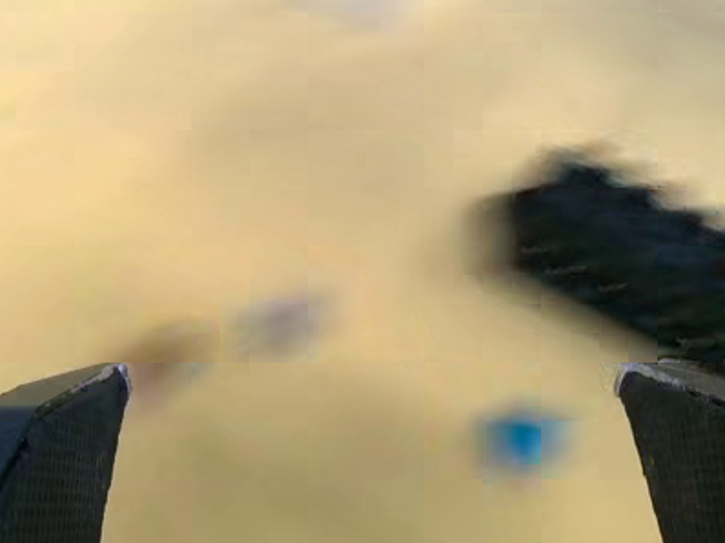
Camera-to-point (656, 381) range in centimeters? Answer in a sentence.
Answer: Its depth is about 9.7 centimeters.
I'd like the distance from the camera to point (549, 177). Use centimeters. Answer in a sentence.
Answer: It's about 25.2 centimeters away.
distance from camera to point (724, 461) in centimeters? Answer in a sentence.
Answer: It's about 8.0 centimeters away.
Estimate the real-world distance between point (549, 177) and point (53, 498). Use centimeters. Tell me briefly.
Answer: About 21.1 centimeters, straight-line.
Find the distance between point (582, 197) and the camera. Use centimeters. Tell me briefly.
Answer: About 24.4 centimeters from the camera.
